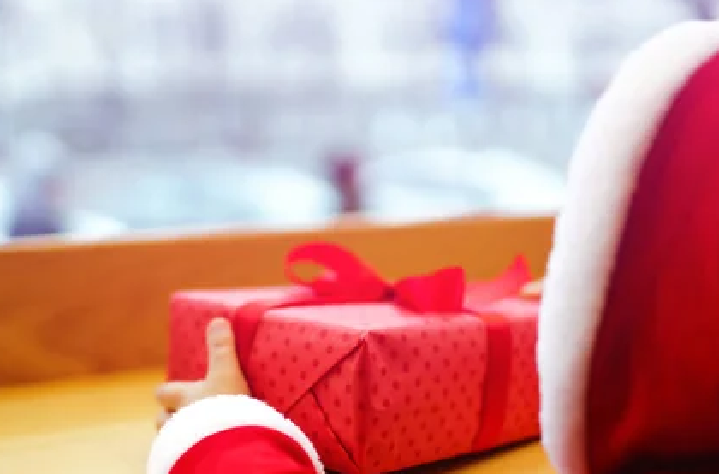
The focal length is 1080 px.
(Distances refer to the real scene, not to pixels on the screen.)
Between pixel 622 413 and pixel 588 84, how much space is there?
2.87 feet

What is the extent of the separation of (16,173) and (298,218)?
283 mm

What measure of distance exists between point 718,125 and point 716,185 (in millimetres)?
28

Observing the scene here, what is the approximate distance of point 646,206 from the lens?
0.44 meters

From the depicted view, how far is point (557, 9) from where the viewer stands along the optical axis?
4.08 ft

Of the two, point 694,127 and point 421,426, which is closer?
point 694,127

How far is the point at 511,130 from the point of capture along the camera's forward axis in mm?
1221

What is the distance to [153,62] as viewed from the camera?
1.01 m

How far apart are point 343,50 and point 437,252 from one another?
229 millimetres

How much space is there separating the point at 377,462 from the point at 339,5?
2.03 feet

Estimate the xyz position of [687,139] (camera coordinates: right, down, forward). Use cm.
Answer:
(13, -4, 44)

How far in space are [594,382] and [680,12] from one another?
0.98 m

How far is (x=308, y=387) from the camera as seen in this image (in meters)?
0.61

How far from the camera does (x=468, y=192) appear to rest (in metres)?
1.20

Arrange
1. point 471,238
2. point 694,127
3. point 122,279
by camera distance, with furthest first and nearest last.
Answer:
point 471,238, point 122,279, point 694,127

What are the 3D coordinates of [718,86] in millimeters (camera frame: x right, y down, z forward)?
(146, -61, 442)

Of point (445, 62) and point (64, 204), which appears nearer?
point (64, 204)

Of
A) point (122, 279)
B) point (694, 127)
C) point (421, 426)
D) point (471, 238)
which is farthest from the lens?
point (471, 238)

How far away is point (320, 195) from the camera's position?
3.65 ft

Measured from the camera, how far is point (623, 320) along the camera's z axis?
17.1 inches

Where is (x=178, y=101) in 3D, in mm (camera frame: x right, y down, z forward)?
(-172, -129, 1032)

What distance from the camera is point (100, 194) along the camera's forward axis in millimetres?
990

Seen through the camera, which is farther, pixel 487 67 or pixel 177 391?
pixel 487 67
